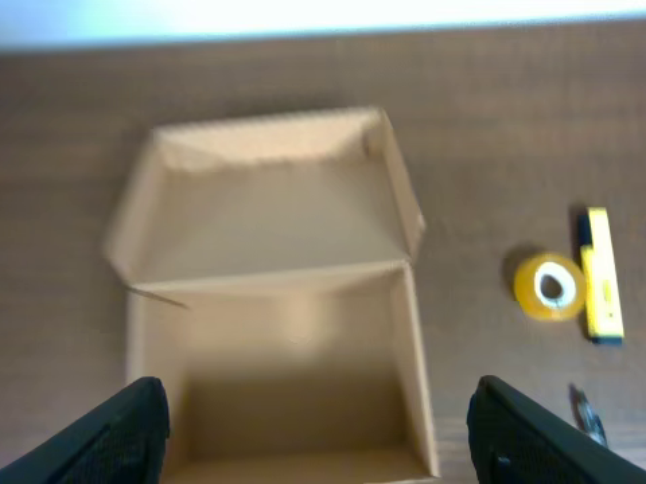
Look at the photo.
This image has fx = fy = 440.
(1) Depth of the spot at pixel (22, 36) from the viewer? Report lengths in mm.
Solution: 457 mm
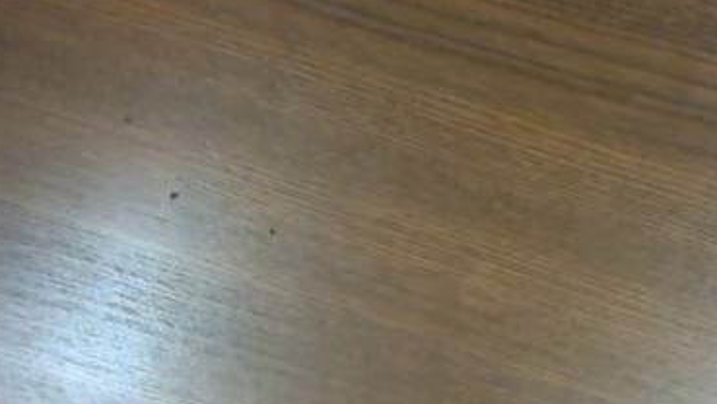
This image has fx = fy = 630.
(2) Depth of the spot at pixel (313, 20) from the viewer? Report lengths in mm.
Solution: 228 mm
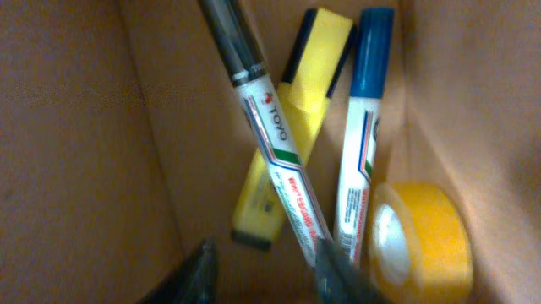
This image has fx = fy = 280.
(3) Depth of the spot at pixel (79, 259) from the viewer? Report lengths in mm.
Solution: 79 mm
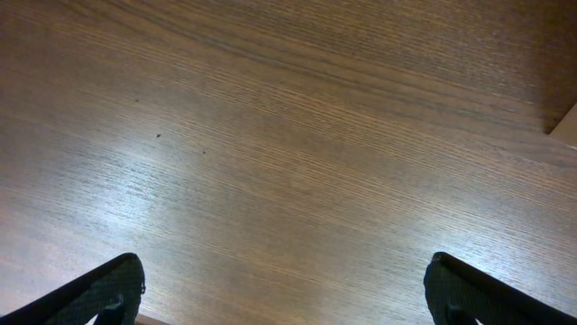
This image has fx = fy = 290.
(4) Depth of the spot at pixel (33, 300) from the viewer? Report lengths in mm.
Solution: 346 mm
